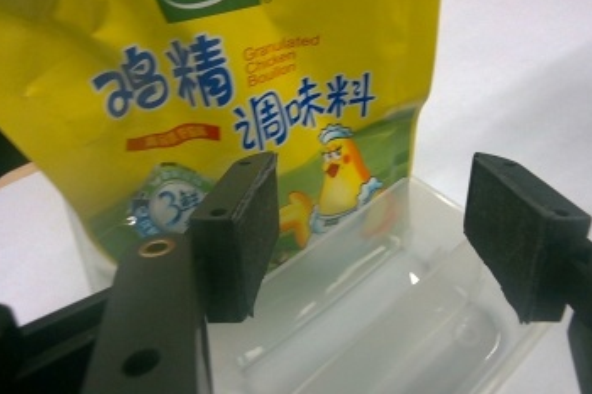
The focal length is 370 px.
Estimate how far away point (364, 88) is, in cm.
14.3
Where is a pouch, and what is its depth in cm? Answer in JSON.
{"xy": [246, 97], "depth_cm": 12.2}
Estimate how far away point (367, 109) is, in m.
0.15
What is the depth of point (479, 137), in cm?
29.4
